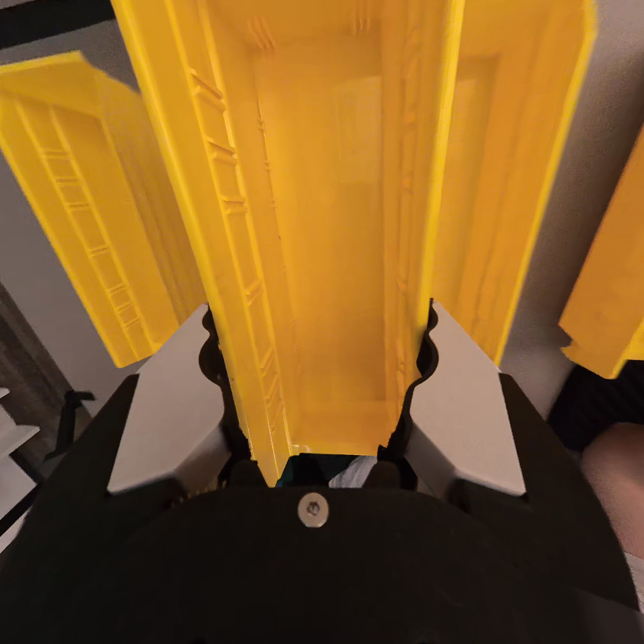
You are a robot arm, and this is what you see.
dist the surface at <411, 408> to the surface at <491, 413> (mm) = 21
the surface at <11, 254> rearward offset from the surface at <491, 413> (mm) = 326
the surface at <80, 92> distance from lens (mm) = 236
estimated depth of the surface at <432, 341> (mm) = 98
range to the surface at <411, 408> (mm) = 74
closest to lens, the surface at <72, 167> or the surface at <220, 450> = surface at <220, 450>
